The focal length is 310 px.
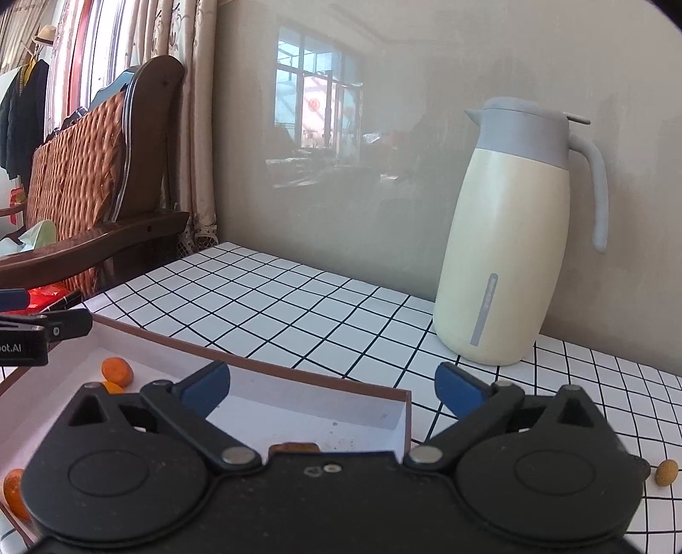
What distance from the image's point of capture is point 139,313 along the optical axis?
36.3 centimetres

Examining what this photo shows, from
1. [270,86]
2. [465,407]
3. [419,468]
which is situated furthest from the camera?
[270,86]

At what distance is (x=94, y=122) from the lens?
0.516 metres

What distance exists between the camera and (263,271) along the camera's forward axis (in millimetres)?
495

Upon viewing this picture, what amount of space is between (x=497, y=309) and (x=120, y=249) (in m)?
0.566

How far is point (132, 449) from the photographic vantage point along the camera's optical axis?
50 millimetres

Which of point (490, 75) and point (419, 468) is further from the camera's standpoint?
point (490, 75)

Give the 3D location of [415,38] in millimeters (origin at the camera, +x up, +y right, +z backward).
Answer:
(353, 115, -332)

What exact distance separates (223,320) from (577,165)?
0.486m

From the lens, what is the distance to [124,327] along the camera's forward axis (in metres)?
0.258

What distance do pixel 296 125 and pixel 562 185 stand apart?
1.360ft

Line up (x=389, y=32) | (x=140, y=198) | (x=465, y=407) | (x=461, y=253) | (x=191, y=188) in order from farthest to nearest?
(x=191, y=188) → (x=140, y=198) → (x=389, y=32) → (x=461, y=253) → (x=465, y=407)

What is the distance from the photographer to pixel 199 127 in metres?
0.533

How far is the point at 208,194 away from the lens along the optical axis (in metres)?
0.604

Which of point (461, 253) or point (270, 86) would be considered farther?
point (270, 86)

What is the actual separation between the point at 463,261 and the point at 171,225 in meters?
0.521

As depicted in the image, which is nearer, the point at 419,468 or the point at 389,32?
the point at 419,468

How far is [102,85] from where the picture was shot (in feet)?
3.933

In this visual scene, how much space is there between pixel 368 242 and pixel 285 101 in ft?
0.933

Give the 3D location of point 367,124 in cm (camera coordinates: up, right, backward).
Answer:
(24.3, 5.0, -42.3)

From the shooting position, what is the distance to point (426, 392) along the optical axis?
0.910ft

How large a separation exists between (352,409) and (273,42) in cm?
58.4

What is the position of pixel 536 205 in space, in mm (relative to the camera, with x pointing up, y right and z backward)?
(75, 182, -236)
